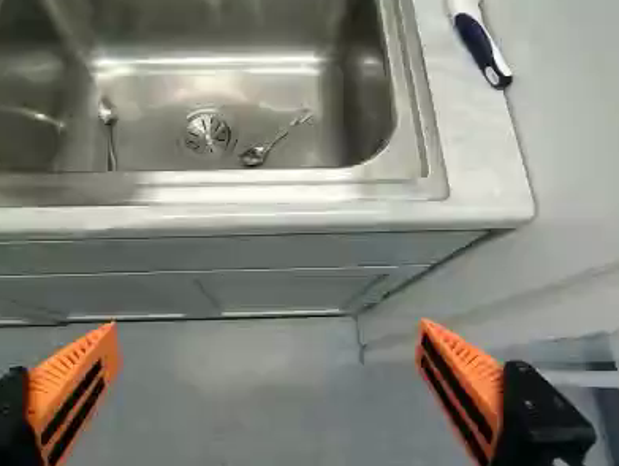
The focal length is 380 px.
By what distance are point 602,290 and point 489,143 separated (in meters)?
0.197

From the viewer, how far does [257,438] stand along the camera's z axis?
1.109 metres

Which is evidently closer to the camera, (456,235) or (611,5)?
(611,5)

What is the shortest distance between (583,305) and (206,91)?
66.3 cm

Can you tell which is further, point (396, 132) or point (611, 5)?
point (396, 132)

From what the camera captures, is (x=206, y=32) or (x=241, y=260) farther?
(x=206, y=32)

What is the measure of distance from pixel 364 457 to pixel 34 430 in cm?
122.0

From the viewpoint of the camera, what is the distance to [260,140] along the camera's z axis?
70.3cm

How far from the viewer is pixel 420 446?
1166mm

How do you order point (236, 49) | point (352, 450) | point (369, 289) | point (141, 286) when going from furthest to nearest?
point (352, 450), point (369, 289), point (236, 49), point (141, 286)

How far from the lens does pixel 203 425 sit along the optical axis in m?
1.099

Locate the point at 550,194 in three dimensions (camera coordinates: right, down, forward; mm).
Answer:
(257, -41, 442)

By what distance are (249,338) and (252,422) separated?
24.9 cm

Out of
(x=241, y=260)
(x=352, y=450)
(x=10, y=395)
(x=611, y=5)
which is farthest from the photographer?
(x=352, y=450)

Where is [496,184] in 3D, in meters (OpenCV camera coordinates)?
(0.210, -0.054, 0.461)

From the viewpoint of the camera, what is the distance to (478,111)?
0.495 m

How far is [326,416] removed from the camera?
115.8 centimetres

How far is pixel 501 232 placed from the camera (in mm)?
519

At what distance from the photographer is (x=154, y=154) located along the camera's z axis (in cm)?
67.1

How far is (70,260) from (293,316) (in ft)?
2.793

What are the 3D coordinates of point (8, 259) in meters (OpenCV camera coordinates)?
(-0.391, 0.034, 0.448)

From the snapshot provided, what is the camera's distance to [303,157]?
0.693 m

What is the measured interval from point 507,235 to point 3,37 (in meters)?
0.729
